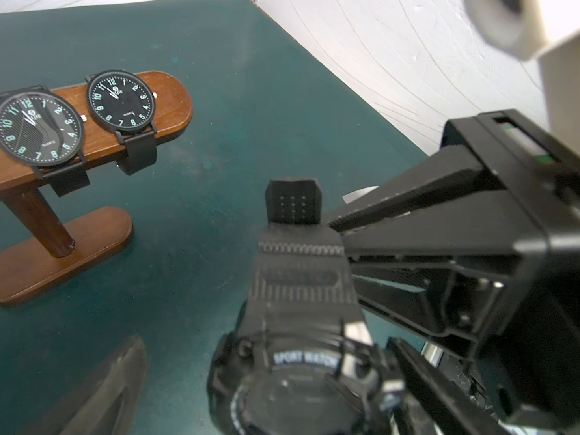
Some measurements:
Should a person facing the camera turn left to look at the end black watch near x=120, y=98?
Answer: No.
Say someone nudges the end black watch straight away from the middle of the picture. Would it slide left or right?
Answer: Left.
